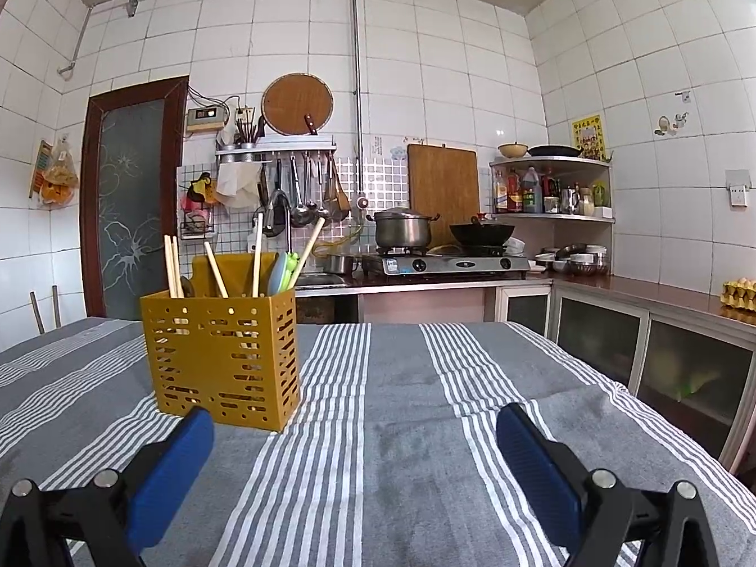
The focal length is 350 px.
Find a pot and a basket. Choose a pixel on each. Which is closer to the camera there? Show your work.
Pot: pixel (400, 226), depth ≈ 139.5 cm
Basket: pixel (222, 355), depth ≈ 30.5 cm
Compare the depths: 30.5 < 139.5
Closer to the camera: basket
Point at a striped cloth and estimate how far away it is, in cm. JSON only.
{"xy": [372, 533], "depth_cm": 17.9}
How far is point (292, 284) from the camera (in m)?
0.35
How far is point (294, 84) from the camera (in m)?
1.52
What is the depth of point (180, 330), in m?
0.31
